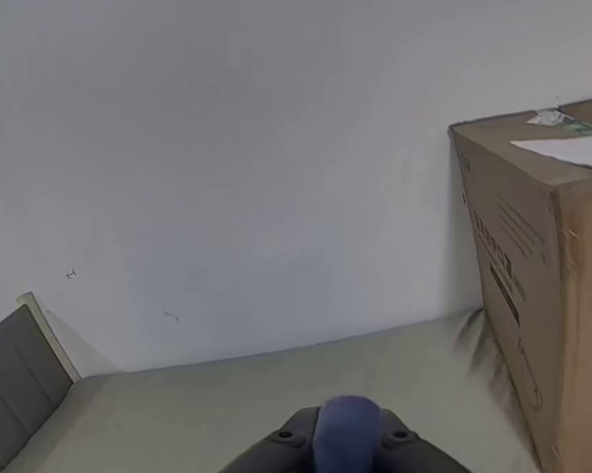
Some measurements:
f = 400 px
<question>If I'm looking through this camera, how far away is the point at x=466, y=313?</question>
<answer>The point at x=466, y=313 sits about 1.01 metres away.</answer>
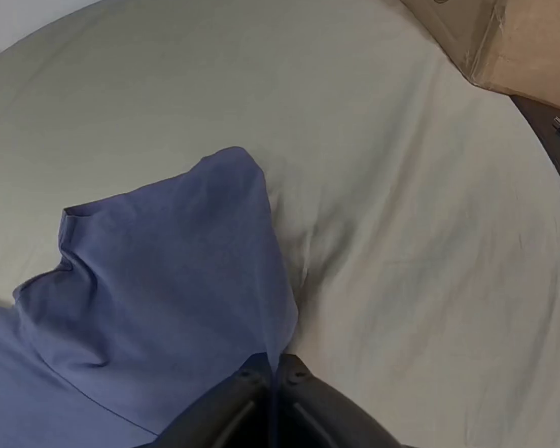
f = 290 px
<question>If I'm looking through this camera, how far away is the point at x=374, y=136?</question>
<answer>The point at x=374, y=136 sits about 0.22 metres away.</answer>
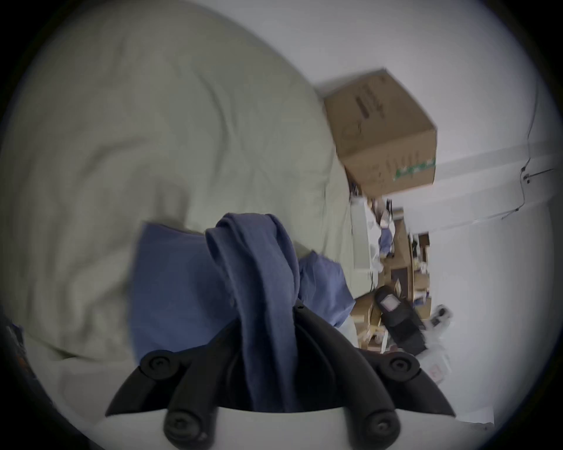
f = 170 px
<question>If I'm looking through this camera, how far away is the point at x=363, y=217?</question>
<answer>The point at x=363, y=217 sits about 0.61 metres away.</answer>
